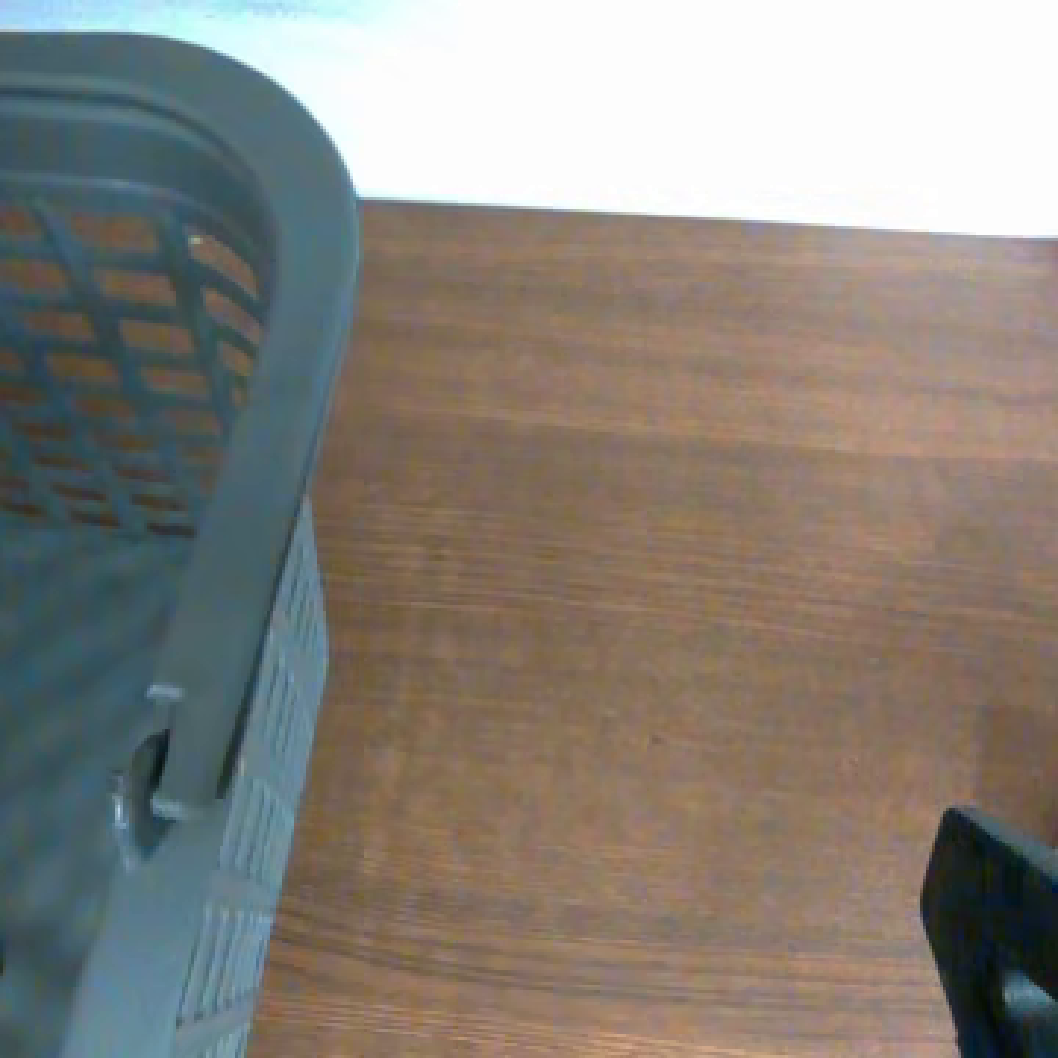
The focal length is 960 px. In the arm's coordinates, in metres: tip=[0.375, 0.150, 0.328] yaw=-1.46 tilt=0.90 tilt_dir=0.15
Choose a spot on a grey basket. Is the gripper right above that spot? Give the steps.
Grey basket: pixel (57, 427)
Spot straight below the gripper: (497, 959)
Gap right in the picture ≈ -0.174 m
Gap up in the picture ≈ 0.191 m
Picture right, in the arm's axes = (cos(yaw), sin(yaw)) = (cos(-1.46), sin(-1.46)) = (0.111, -0.994)
Picture up, in the arm's axes = (-sin(yaw), cos(yaw)) = (0.994, 0.111)
Move = gap right × picture right + gap up × picture up = -0.174 × (0.111, -0.994) + 0.191 × (0.994, 0.111) = (0.171, 0.194) m
New position = tip + move = (0.375, 0.150) + (0.171, 0.194) = (0.546, 0.344) m
Distance to move = √(0.171² + 0.194²) = 0.259 m
Lined up (within 0.02 m)? 0.259 ≥ 0.02, so no
